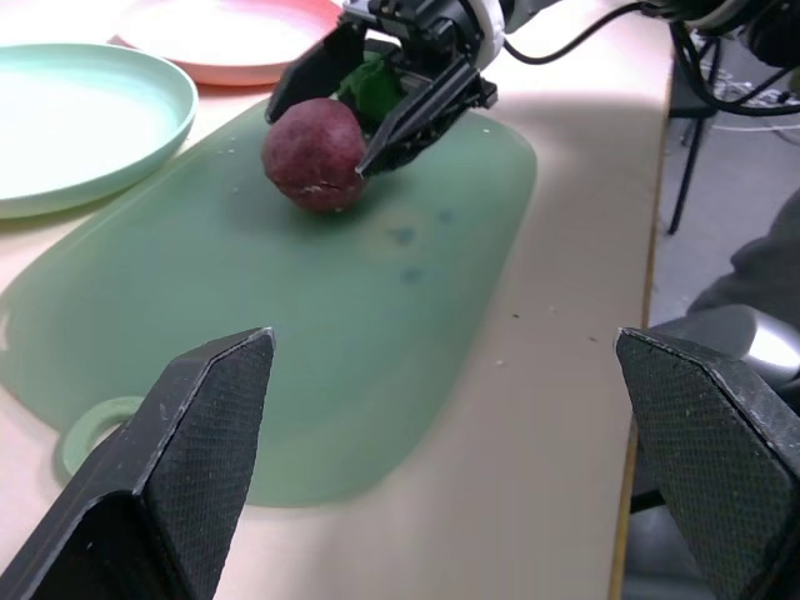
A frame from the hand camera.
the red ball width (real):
5 centimetres
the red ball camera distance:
24 centimetres
